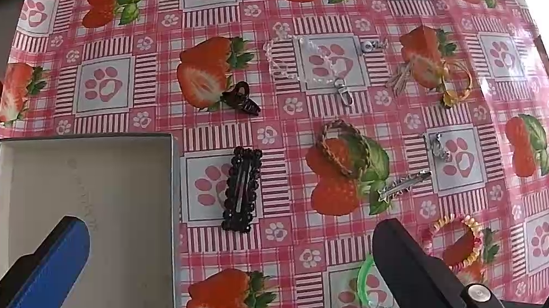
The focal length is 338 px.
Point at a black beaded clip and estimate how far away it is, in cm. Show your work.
Position in the image: (242, 190)
Endpoints: (235, 232), (248, 147)
Span in the image = √((248 − 235)² + (232 − 147)²) = 86 px
Physical span ≈ 8.0 cm
Depth = focal length × physical span / span in the image = 338 × 8.0 / 86 = 31.4 cm
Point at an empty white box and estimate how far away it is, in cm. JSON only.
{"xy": [120, 255], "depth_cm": 29.3}
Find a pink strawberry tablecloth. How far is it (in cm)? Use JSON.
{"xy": [334, 5], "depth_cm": 36.9}
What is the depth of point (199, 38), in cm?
36.9
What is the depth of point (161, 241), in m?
0.296
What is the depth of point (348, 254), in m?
0.282
